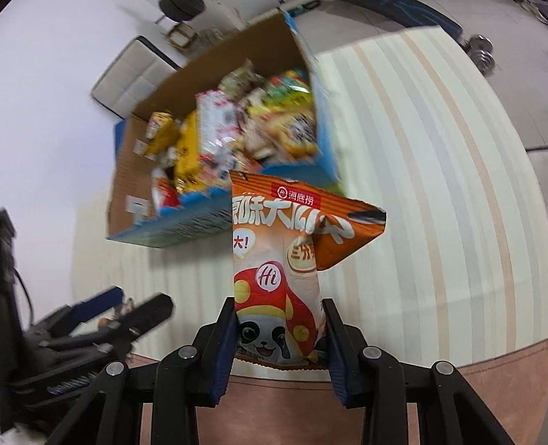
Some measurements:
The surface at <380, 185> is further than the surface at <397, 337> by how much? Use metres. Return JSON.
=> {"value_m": 0.042}
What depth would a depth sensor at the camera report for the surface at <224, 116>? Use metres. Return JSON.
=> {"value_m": 0.318}
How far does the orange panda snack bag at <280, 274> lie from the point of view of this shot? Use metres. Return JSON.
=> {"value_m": 0.098}
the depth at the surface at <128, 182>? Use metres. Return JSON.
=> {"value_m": 0.348}
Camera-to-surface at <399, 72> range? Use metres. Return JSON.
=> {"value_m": 0.258}
